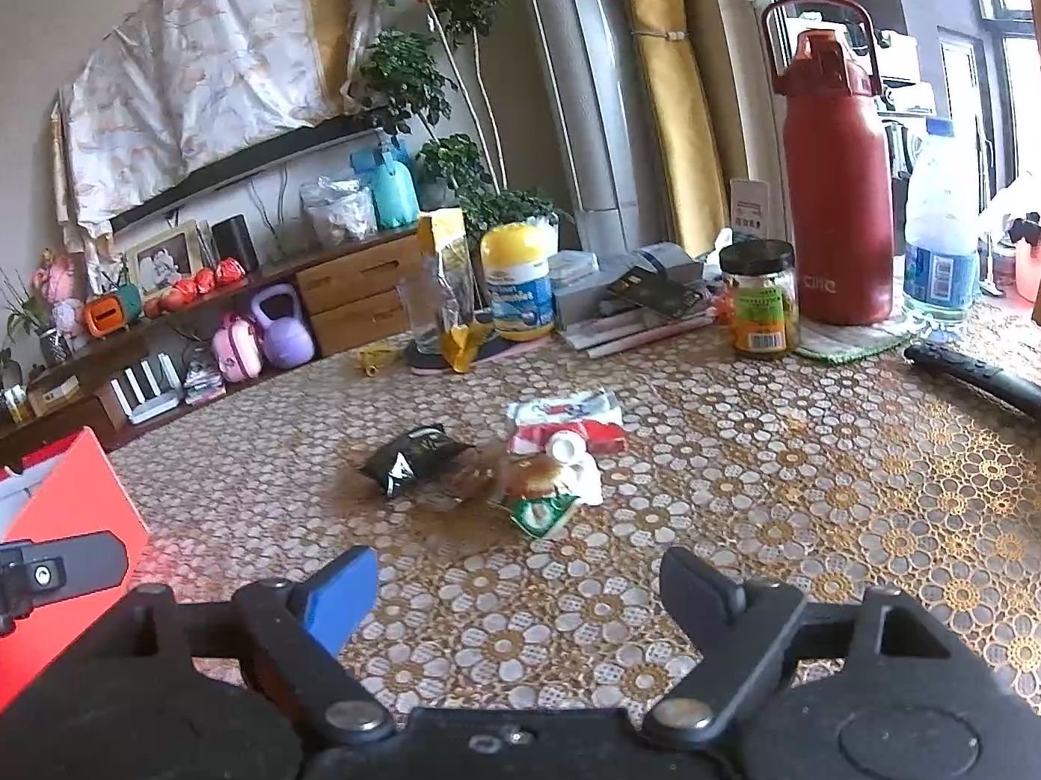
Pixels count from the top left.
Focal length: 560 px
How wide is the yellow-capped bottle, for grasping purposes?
56 mm
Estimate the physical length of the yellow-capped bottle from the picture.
107 mm
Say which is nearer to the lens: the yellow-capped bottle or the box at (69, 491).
the box
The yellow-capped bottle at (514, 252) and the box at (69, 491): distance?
400 mm
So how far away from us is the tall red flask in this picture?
347 mm
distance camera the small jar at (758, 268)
366 mm
